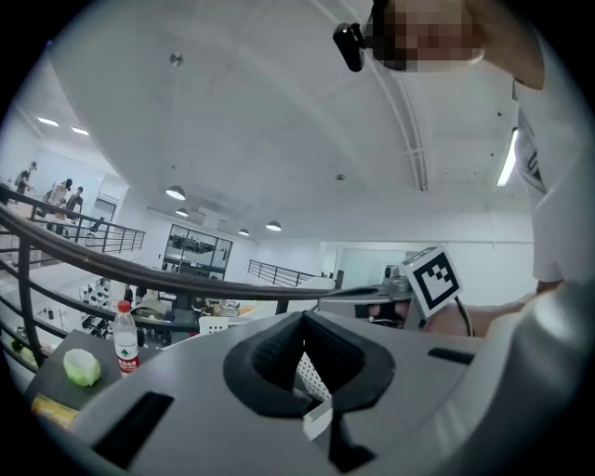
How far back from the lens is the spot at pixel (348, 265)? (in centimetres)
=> around 541.2 cm
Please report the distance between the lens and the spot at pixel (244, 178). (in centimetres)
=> around 385.7 cm
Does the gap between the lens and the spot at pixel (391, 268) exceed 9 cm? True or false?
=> true
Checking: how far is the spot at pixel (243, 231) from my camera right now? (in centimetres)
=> around 611.3 cm
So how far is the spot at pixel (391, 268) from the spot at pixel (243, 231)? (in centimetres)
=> around 652.2 cm
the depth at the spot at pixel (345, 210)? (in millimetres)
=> around 4077 mm
